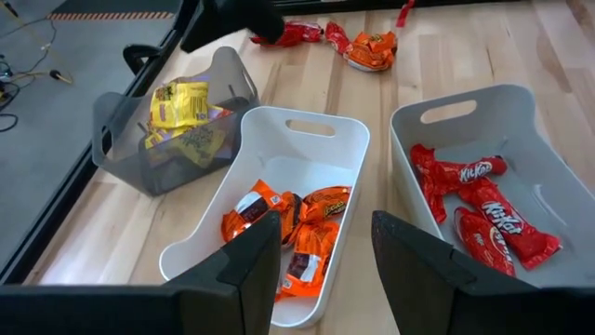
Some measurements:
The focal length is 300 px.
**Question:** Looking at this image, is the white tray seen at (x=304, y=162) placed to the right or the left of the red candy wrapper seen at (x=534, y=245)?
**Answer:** Left.

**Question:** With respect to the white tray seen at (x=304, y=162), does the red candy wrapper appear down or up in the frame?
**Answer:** Down.

